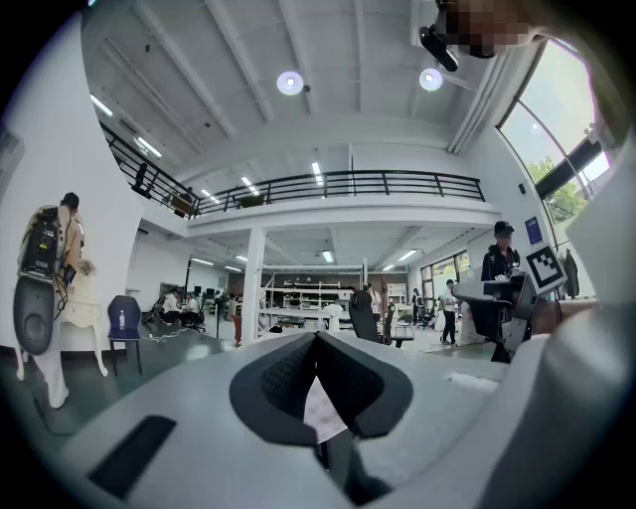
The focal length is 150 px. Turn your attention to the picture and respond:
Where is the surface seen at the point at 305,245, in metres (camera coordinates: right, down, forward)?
(-0.336, -0.357, 4.756)

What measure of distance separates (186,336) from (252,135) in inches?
241.08

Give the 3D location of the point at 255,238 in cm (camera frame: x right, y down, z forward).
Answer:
(-122.5, -37.0, 292.4)

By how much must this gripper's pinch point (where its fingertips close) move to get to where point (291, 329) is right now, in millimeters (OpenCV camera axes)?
(-516, 1477, 2817)

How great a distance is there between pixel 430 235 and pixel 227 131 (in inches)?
287.08

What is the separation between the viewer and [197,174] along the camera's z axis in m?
4.42

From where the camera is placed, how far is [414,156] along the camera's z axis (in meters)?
3.18

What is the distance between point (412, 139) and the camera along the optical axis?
306.5 cm

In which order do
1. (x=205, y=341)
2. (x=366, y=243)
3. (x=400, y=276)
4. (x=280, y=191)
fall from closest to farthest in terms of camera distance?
(x=205, y=341) < (x=280, y=191) < (x=366, y=243) < (x=400, y=276)

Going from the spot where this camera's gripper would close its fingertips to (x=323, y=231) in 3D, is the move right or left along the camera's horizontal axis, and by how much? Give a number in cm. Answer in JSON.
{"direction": "right", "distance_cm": 17.7}

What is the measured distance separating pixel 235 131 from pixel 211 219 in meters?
3.69

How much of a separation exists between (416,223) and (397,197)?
61.5cm

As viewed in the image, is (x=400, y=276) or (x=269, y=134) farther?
(x=400, y=276)

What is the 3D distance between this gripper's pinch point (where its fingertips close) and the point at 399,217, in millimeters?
2894

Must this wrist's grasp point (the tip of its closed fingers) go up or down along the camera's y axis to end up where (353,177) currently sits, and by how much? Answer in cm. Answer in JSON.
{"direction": "up", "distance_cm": 184.5}

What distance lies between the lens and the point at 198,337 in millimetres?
2514

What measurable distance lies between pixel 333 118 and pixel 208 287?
8129 mm

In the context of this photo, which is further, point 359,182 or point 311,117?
point 311,117

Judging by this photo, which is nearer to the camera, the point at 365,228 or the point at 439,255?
the point at 365,228

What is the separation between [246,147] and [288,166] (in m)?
2.14

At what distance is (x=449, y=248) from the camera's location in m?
3.85

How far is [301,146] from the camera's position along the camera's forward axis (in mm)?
3697

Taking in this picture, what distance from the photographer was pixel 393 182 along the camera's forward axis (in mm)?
2967

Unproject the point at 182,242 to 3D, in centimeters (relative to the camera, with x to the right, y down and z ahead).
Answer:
(-466.8, -49.7, 422.1)

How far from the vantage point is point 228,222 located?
321.4cm

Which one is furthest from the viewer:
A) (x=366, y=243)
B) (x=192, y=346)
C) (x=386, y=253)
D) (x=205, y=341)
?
(x=386, y=253)

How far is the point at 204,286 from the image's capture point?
5814mm
